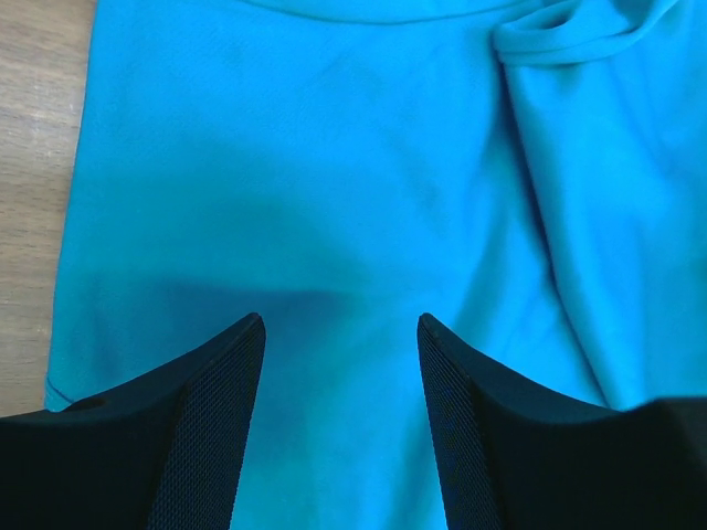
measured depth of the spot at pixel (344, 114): 0.160 meters
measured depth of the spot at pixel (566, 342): 0.227 meters
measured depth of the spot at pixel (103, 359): 0.142 meters
